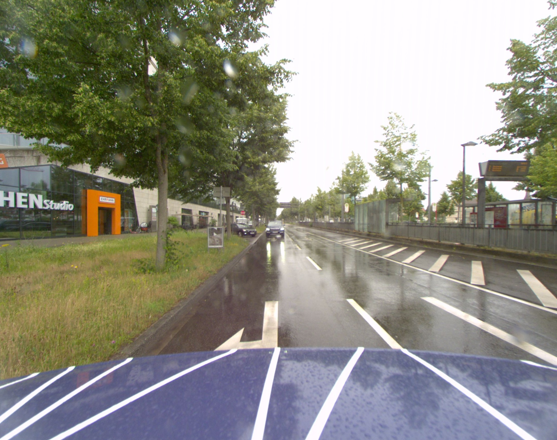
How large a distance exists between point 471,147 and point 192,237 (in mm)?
17336

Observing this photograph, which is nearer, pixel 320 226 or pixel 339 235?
pixel 339 235

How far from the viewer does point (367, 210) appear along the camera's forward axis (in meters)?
21.7

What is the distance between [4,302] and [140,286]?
6.51 ft

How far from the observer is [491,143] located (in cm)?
879

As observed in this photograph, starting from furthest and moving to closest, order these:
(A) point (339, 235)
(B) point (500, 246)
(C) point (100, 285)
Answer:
(A) point (339, 235)
(B) point (500, 246)
(C) point (100, 285)

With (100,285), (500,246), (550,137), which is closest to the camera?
(100,285)

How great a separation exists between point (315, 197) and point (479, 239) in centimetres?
3728

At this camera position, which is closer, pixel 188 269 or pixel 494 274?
pixel 188 269

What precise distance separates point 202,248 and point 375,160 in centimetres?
1277

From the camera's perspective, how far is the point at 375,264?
917cm

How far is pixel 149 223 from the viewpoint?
29689 millimetres

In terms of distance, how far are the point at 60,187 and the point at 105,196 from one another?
661 inches

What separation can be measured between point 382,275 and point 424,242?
304 inches

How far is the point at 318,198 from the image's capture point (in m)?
45.7

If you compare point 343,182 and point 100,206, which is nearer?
point 100,206

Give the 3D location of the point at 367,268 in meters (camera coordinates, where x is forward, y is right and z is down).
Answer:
(8.50, 3.08, 1.67)

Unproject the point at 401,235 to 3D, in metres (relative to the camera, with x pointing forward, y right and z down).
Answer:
(15.97, 7.93, 0.99)

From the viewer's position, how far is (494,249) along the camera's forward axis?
9.14 m

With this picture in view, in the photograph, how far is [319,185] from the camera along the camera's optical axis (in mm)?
46590

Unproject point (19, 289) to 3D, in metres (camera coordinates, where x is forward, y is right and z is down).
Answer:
(5.17, -5.49, 1.48)

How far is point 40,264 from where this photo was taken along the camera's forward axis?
740 cm

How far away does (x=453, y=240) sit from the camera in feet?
37.0
